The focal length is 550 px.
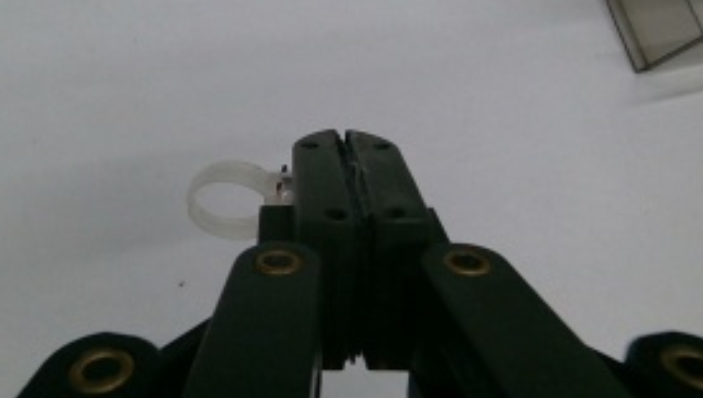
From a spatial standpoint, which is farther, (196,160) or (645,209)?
(645,209)

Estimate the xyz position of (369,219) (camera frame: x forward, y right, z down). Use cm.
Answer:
(8.8, 0.3, 0.3)

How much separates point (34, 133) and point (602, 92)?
0.220 m

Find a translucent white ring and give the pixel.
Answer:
(224, 199)

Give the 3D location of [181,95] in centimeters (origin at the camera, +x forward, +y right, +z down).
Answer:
(18.4, -5.9, -3.6)

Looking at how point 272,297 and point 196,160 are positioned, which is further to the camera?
point 196,160

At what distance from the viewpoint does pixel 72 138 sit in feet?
0.556

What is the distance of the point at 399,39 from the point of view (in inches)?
8.50

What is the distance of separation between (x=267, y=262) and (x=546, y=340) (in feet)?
0.121

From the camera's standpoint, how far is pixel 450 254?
80mm

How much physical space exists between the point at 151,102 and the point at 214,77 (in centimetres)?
2.4

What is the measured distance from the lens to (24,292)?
15.4 centimetres

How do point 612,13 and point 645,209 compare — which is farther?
point 612,13

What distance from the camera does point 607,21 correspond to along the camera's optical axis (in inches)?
9.87

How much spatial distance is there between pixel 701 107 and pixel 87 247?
0.842ft

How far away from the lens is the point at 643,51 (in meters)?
0.249

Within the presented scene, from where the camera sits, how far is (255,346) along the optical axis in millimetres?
61

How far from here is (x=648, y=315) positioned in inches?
8.51
